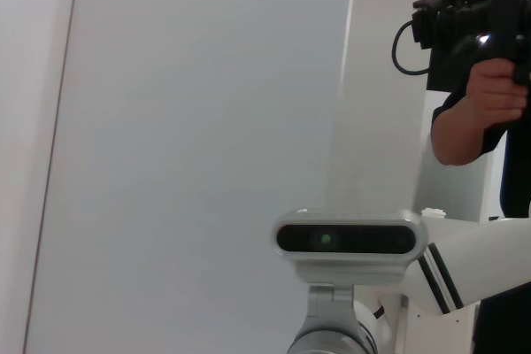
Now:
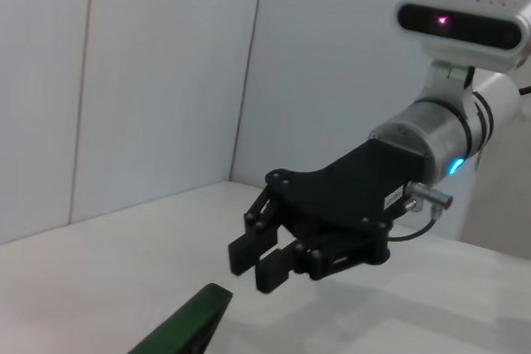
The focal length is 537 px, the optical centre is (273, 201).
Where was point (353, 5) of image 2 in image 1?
[160, 190]
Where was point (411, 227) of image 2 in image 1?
out of view
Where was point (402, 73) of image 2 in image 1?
[220, 258]
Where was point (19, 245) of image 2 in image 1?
out of view
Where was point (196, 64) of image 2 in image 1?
out of view
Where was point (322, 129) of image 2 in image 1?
[135, 327]
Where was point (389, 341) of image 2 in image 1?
out of view
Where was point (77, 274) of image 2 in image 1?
out of view
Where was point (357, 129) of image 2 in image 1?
[177, 323]
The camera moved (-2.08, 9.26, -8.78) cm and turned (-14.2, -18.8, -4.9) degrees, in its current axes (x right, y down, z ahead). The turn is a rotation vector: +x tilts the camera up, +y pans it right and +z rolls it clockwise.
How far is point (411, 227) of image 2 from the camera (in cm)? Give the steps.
Same point in image 1: out of view, so can't triangulate
Estimated depth ~ 86.3 cm
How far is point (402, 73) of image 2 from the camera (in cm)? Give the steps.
Same point in image 1: (220, 258)
Lens distortion: small
With the camera's turn undone = (220, 258) rotated by (14.2, 18.8, 4.9) degrees = (401, 126)
Disparity in y = 126 - 73 = 53 px
Pixels from centre = 126 - 201 = -75 px
Depth = (focal length * move down - pixels from centre * move ahead) / disparity = (537 * 9.26 - (-75) * (-8.78)) / 53 = (4972.62 - 658.5) / 53 = 4314.12 / 53 = 81.4 cm
